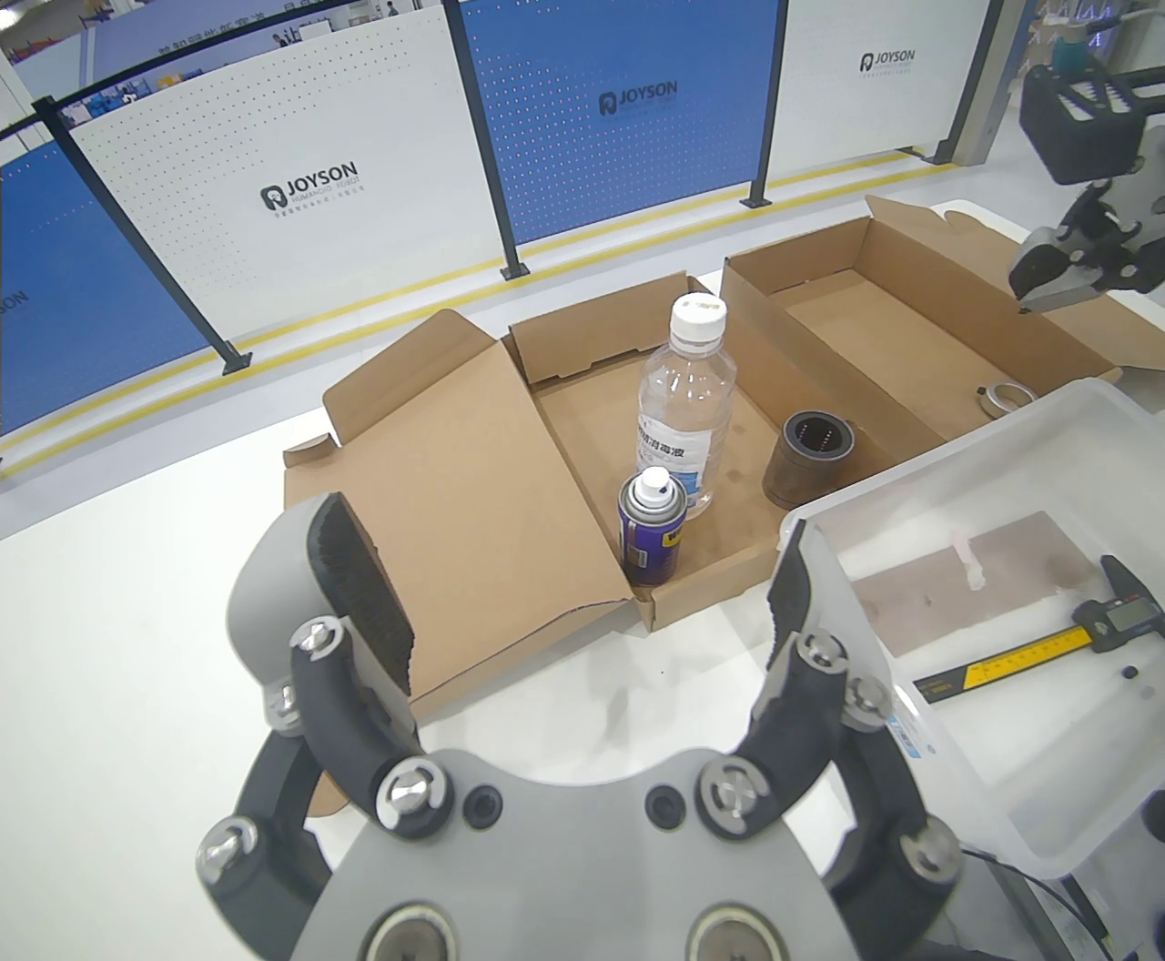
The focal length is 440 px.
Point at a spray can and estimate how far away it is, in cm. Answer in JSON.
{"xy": [653, 501], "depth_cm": 26.5}
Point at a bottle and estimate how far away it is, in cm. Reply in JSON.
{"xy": [689, 379], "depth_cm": 26.3}
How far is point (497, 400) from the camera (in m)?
0.398
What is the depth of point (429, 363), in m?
0.438
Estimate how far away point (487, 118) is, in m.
1.780
